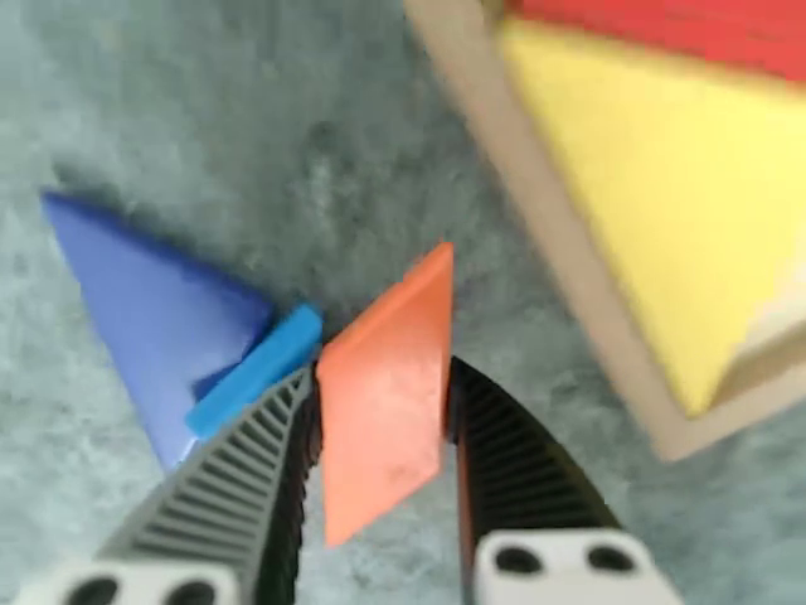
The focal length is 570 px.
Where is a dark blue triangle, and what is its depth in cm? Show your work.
Position in the image: (145, 296)
Edges: (99, 335), (226, 272)
Apparent size = √((226 - 99)² + (335 - 272)²) = 142 px
Physical size ≈ 2.9 cm
Depth = focal length × physical size / apparent size = 570 × 2.9 / 142 = 11.6 cm
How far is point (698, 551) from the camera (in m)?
0.168
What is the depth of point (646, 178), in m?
0.110
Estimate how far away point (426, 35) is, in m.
0.099
